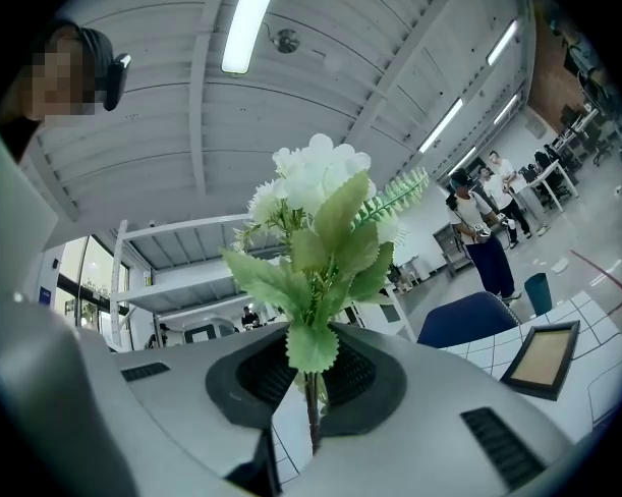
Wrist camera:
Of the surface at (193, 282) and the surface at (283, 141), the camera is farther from the surface at (283, 141).
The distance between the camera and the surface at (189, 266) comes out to 1298 millimeters.
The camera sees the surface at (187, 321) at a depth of 835 millimeters.
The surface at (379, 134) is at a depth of 2027 millimeters.
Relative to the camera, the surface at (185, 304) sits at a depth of 1051 millimeters.
